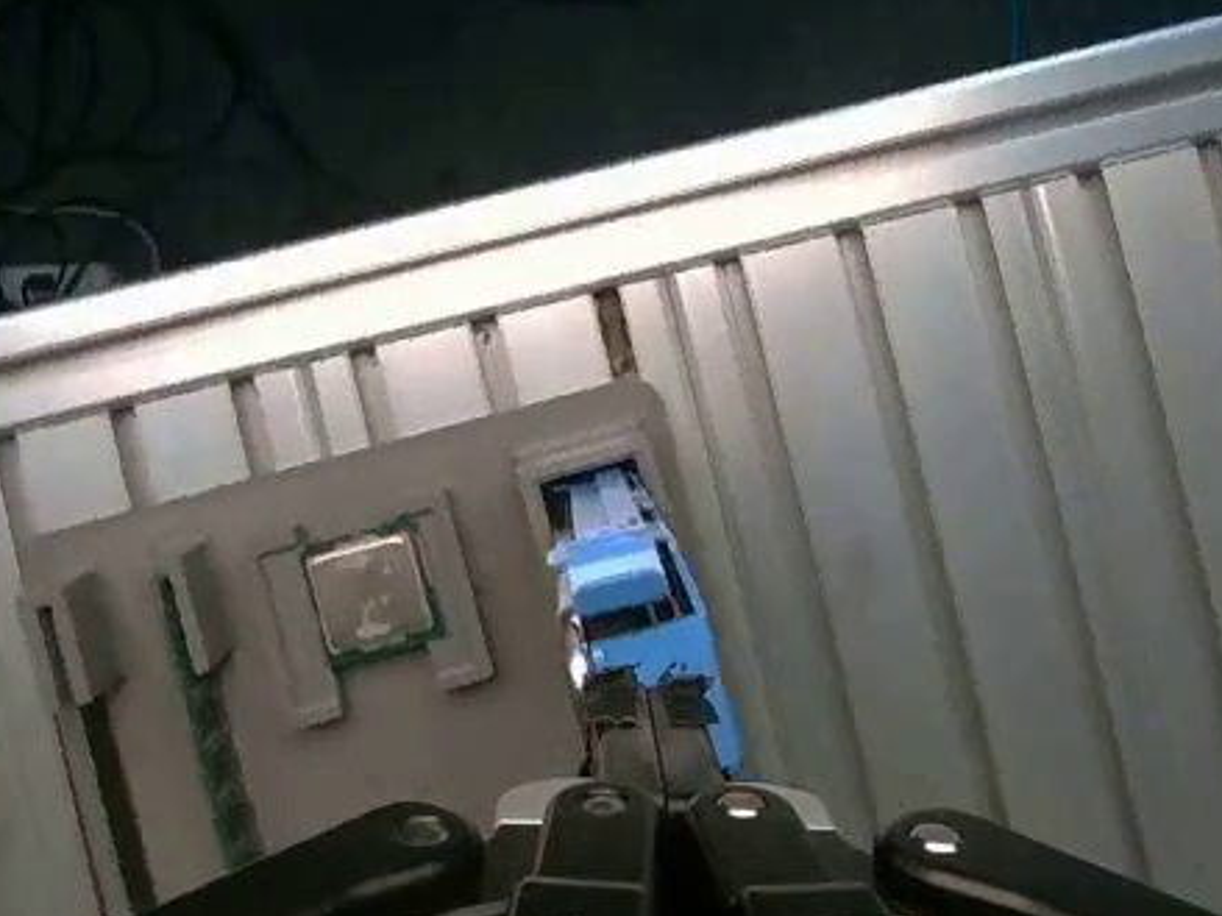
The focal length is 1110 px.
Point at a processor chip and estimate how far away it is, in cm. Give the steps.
Pixel: (374, 588)
Opposite edges: (357, 541), (385, 652)
Apparent size = sqrt((385 - 357)^2 + (652 - 541)^2) = 114 px
True size: about 3.4 cm
Distance = focal length * true size / apparent size = 1110 * 3.4 / 114 = 33.1 cm
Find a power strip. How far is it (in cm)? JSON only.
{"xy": [4, 279], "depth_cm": 118.3}
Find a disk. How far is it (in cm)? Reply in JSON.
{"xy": [613, 577], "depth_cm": 18.7}
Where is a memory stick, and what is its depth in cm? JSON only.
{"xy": [210, 733], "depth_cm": 32.5}
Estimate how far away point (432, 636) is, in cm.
33.0
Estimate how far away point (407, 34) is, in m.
1.18
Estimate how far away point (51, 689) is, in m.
0.32
